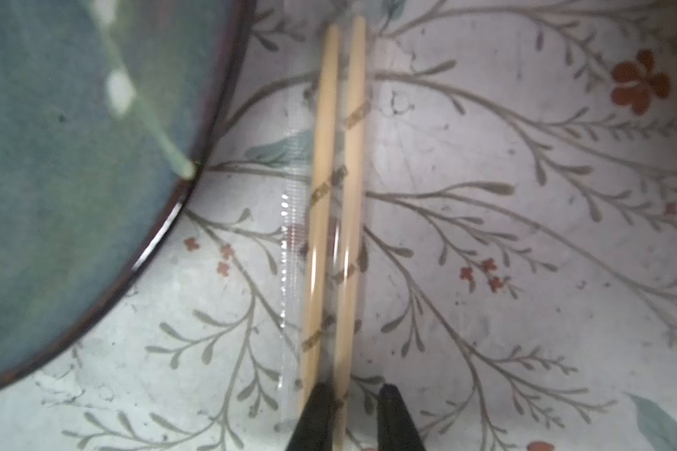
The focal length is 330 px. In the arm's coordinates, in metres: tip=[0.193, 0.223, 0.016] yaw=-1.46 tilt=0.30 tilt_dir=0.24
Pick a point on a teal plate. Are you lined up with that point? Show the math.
Teal plate: at (64, 41)
Spot straight below the gripper: (358, 395)
Gap right in the image ≈ -0.063 m
Gap up in the image ≈ 0.088 m
Image right, in the arm's axes = (cos(yaw), sin(yaw)) = (cos(-1.46), sin(-1.46)) = (0.111, -0.994)
Image up, in the arm's axes = (-sin(yaw), cos(yaw)) = (0.994, 0.111)
Move = gap right · image right + gap up · image up = -0.063 · (0.111, -0.994) + 0.088 · (0.994, 0.111) = (0.080, 0.072) m
Target = tip + move = (0.193, 0.223) + (0.080, 0.072) = (0.273, 0.295) m
Distance to move = √(0.080² + 0.072²) = 0.108 m
Lined up (within 0.02 m)? 0.108 ≥ 0.02, so no
